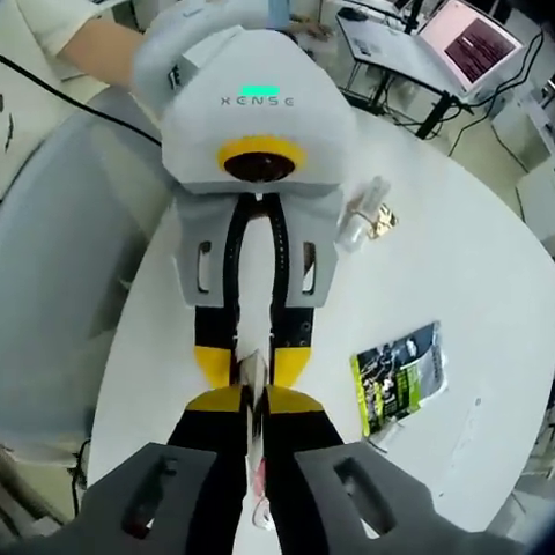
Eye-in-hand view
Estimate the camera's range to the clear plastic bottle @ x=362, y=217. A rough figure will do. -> Approx. 29 cm.
